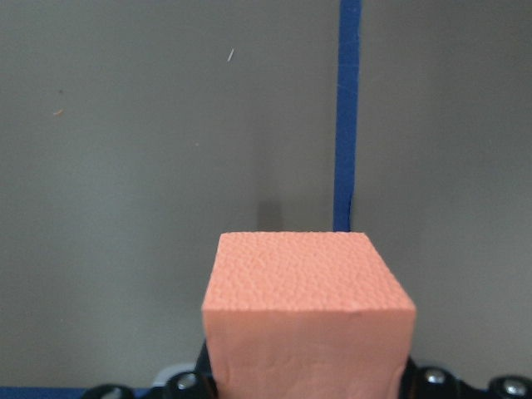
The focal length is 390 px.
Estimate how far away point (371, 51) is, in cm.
18.1
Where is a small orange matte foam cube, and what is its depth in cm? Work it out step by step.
Location: (309, 317)
Edge pixels: (203, 315), (415, 315)
Size in the image = 415 - 203 = 212 px
Real size: about 6.1 cm
Depth = focal length * real size / size in the image = 390 * 6.1 / 212 = 11.2 cm
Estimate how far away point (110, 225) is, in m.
0.199
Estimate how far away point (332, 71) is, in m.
0.183
